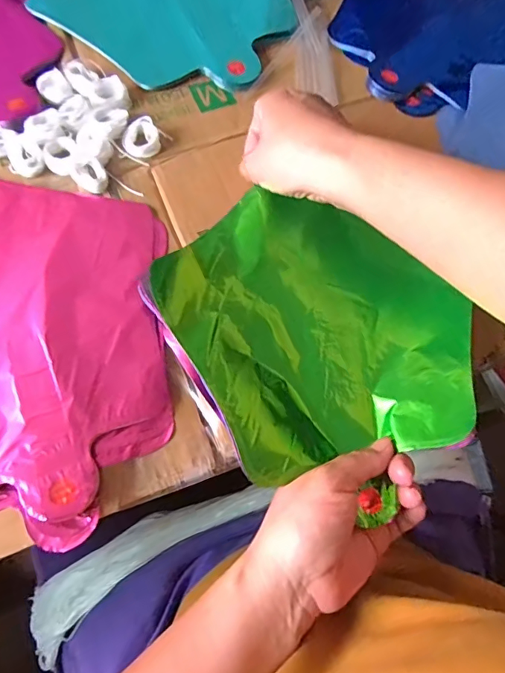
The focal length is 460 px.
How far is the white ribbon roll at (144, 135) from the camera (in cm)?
37.1
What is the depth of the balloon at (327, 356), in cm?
32.5
